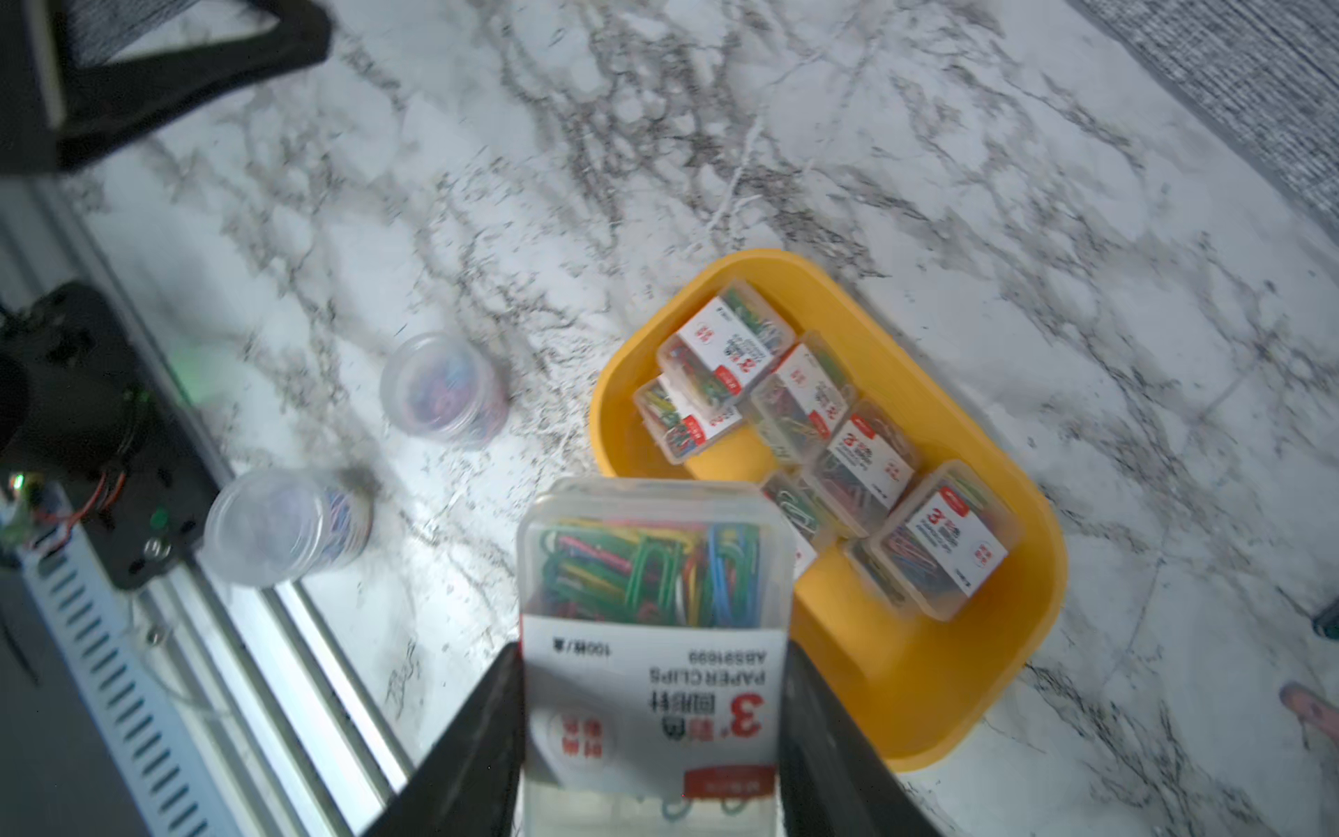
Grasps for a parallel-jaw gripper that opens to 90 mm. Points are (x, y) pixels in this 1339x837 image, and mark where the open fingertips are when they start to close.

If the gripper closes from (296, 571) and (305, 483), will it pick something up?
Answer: No

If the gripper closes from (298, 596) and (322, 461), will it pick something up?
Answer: Yes

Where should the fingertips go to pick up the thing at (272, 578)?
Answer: [[292, 603], [309, 455]]

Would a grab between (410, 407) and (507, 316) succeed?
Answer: No

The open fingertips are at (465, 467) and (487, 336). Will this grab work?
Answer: Yes

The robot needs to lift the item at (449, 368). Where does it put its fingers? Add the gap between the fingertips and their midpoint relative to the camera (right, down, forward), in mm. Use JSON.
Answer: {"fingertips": [[411, 454], [485, 338]], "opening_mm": 82, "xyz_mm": [-129, -7, 299]}

